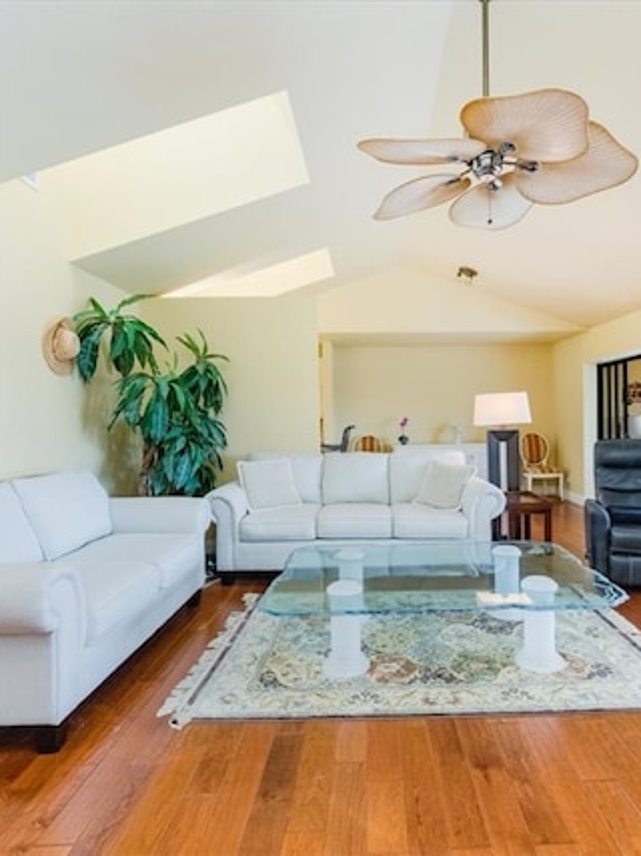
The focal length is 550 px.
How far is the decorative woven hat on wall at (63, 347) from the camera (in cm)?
355.6
